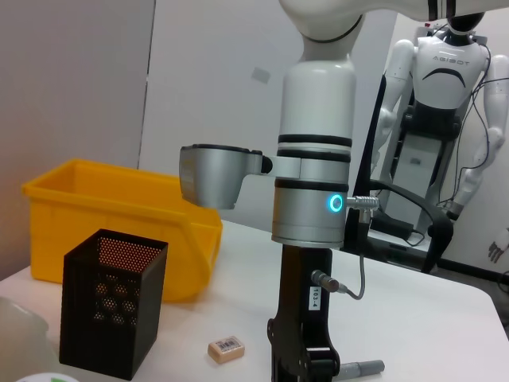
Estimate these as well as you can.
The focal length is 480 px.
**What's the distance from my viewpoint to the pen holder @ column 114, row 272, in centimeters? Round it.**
41

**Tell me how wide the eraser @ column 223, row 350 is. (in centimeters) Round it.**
2

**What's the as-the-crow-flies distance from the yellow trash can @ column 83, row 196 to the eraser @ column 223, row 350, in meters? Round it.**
0.22

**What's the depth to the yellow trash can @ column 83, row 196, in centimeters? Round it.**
53

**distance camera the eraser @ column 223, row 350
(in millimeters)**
484

